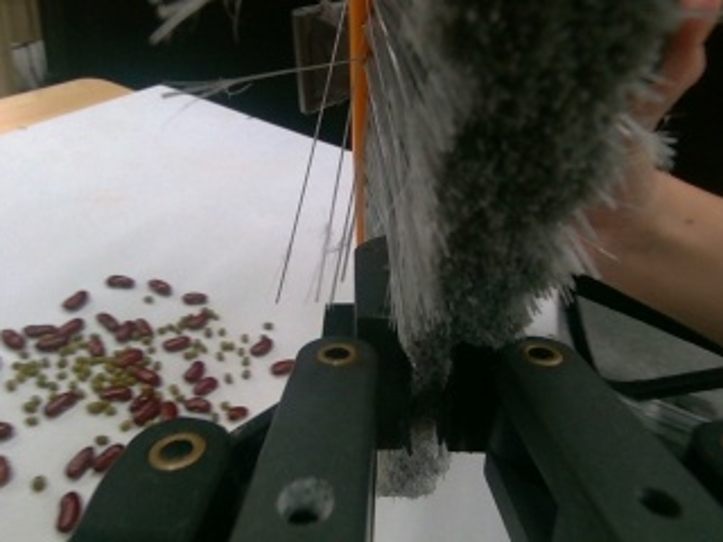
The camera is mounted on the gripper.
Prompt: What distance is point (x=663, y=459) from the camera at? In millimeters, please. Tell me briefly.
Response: About 56mm.

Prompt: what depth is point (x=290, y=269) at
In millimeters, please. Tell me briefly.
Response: Its depth is about 360mm.

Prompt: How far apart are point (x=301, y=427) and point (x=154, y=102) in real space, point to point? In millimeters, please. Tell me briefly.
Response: 579mm or so.

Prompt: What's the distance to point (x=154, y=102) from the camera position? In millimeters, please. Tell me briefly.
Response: I'd estimate 551mm.

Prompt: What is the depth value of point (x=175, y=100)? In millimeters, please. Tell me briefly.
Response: The depth is 567mm.

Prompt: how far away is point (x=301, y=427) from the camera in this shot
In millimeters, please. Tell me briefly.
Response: Estimated at 61mm.

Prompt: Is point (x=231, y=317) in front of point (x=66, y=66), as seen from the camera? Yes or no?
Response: yes

